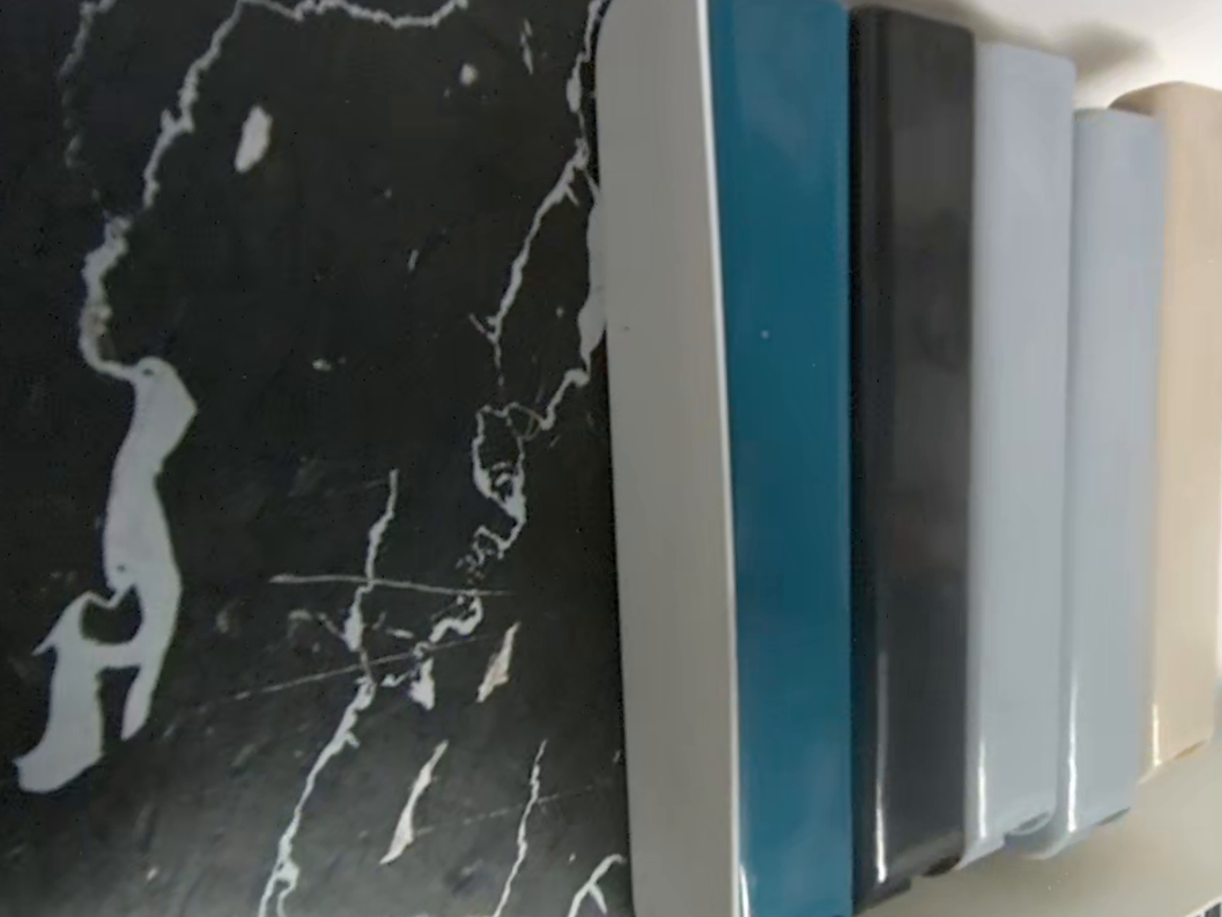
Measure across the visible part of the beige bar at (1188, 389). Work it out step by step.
Actual span ≈ 13.1 cm
Opposite edges: (1174, 82), (1206, 742)
Span in pixels = sqrt((1206 - 1174)^2 + (742 - 82)^2) = 661 px
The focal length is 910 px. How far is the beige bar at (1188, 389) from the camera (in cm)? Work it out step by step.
Distance from the camera = focal length * actual span / span in pixels = 910 * 13.1 / 661 = 18.0 cm
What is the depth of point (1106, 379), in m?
0.169
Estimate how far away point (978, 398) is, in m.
0.151
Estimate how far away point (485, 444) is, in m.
0.142
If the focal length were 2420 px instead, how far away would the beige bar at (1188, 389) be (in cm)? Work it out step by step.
Distance from the camera = focal length * actual span / span in pixels = 2420 * 13.1 / 661 = 48.0 cm
